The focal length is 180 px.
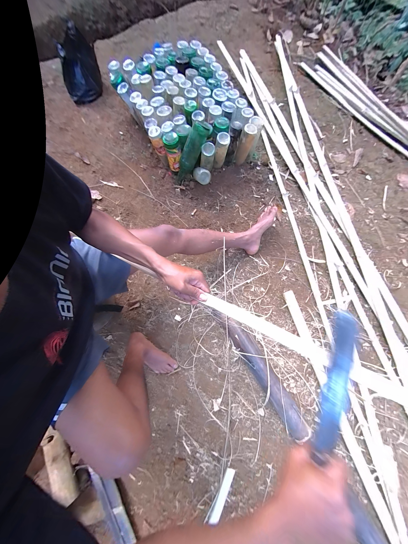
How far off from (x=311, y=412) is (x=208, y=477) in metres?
0.485

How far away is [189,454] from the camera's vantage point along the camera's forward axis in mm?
728

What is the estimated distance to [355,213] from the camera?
3.131 ft

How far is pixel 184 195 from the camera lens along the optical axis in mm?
929

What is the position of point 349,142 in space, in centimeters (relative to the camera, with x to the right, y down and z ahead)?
(85.9, -76.1, 106.6)

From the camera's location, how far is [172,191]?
928mm

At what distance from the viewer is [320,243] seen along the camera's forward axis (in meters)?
0.904

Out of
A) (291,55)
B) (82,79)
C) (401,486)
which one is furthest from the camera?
(291,55)

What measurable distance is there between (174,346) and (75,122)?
1439mm

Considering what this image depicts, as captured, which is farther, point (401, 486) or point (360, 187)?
point (360, 187)

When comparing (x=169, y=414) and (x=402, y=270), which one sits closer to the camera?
(x=169, y=414)

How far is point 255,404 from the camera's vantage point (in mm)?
759

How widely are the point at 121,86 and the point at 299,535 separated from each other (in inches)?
59.24

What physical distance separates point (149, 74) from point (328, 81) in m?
1.146

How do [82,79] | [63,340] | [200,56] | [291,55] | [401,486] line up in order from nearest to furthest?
[63,340] < [401,486] < [200,56] < [82,79] < [291,55]

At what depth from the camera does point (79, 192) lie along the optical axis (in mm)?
350

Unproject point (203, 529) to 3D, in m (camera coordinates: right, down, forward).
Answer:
(-0.001, 0.333, 0.233)

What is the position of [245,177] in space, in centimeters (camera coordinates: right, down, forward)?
(22.4, -50.9, 97.8)

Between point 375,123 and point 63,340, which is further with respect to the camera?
point 375,123

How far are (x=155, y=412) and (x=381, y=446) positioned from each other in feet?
2.984

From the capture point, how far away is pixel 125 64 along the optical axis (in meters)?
0.910

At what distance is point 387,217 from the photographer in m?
0.949
